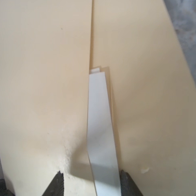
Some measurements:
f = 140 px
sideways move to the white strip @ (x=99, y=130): 0.7 cm right.
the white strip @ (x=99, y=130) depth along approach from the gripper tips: 1.5 cm.
